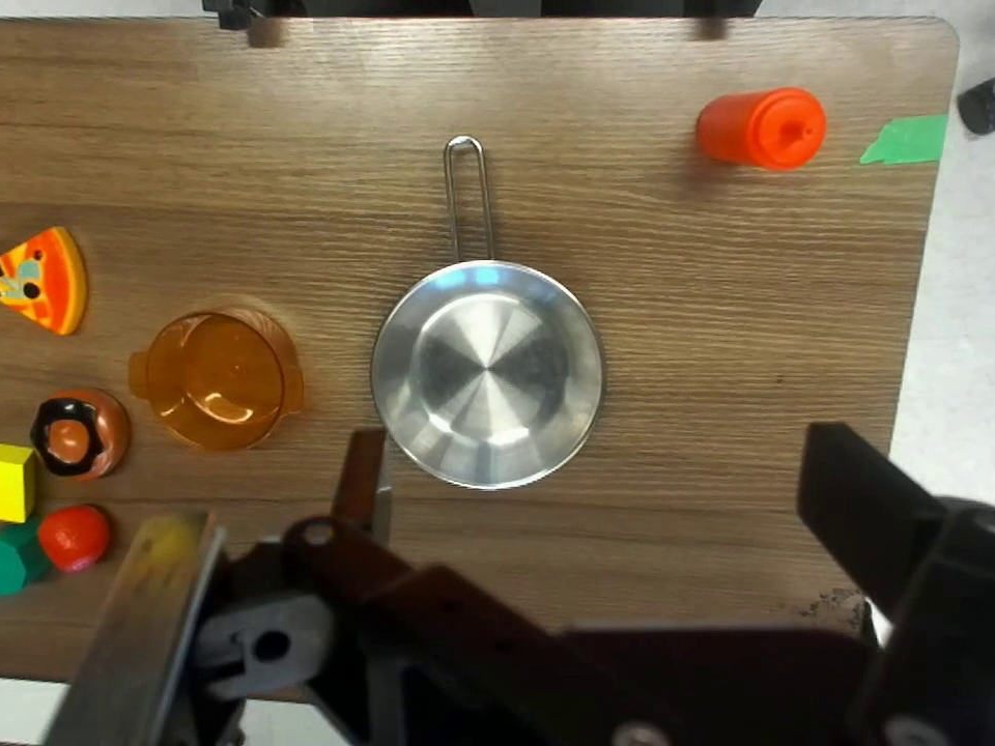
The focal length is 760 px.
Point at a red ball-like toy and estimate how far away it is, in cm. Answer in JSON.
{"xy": [76, 538], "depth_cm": 48.3}
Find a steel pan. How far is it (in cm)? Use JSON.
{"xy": [487, 374], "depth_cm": 46.2}
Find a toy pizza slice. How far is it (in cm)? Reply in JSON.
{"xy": [37, 281], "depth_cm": 45.9}
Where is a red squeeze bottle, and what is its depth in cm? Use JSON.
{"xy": [763, 128], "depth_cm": 33.2}
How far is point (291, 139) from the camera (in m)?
0.441
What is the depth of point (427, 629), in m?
0.087
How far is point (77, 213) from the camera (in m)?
0.463
